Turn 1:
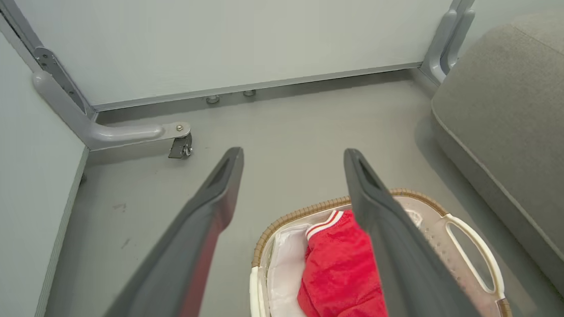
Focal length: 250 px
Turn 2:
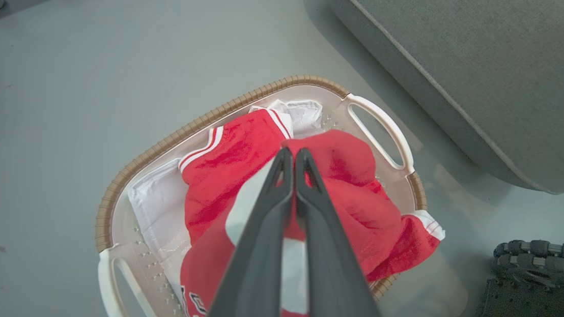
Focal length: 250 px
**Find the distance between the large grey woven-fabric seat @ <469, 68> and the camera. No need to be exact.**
~32 centimeters

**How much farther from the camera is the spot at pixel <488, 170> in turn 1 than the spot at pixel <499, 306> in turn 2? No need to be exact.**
9 centimeters

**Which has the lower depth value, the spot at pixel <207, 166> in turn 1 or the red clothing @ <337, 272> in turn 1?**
The red clothing @ <337, 272> in turn 1

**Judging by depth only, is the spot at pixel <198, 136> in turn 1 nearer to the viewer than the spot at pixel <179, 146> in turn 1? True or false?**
False

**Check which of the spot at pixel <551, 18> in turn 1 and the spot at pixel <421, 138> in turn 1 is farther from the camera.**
The spot at pixel <421, 138> in turn 1

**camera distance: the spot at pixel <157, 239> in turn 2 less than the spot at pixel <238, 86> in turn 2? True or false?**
True

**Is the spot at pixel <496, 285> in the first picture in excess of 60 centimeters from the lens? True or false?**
False

